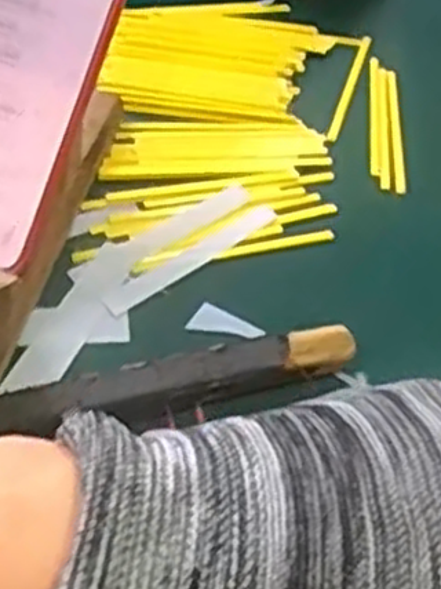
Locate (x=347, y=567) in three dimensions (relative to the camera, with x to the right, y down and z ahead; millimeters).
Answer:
(19, 41, 146)

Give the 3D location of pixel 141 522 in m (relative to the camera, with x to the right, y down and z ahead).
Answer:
(-0.012, 0.035, 0.148)

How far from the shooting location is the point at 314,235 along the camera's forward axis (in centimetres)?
50.0

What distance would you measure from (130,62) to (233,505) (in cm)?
44.4

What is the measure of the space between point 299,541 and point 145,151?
1.311 ft

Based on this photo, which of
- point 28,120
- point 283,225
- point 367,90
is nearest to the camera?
point 28,120

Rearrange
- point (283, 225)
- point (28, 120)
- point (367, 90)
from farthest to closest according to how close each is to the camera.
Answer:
point (367, 90) → point (283, 225) → point (28, 120)

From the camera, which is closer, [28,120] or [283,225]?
[28,120]

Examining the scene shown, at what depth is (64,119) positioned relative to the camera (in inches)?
17.07

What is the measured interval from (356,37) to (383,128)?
0.089m

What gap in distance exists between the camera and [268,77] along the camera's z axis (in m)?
0.568

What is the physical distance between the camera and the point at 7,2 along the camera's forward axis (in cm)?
44.5

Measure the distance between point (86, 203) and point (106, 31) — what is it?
95 millimetres

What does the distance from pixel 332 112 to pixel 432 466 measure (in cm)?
43.4

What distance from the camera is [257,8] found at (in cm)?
63.1

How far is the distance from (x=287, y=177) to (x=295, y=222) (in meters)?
0.033

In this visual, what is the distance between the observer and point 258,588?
5.70 inches

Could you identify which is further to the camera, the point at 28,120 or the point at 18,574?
the point at 28,120

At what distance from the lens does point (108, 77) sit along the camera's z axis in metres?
0.548

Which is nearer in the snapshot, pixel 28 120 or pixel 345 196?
pixel 28 120

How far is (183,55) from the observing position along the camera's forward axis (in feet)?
1.878

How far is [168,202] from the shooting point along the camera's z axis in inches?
19.79

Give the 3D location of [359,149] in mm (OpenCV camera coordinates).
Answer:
(80, -84, 547)
